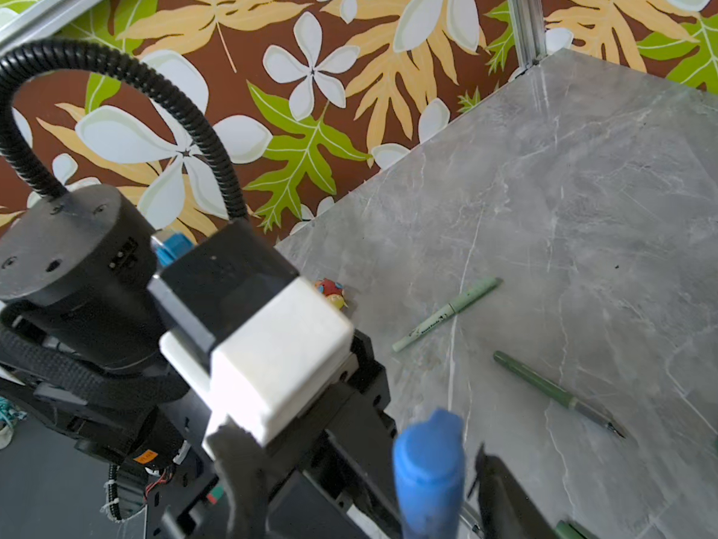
If the camera wanted to lean toward the dark green pen at pixel (556, 392), which way would it lean, left or right? Answer in JSON. Answer: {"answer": "right"}
Suppose the dark green pen at pixel (556, 392) is centered in the frame; which way should the camera turn to center the pale green pen at pixel (447, 314) instead, left or right? Answer in JSON. Answer: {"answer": "left"}
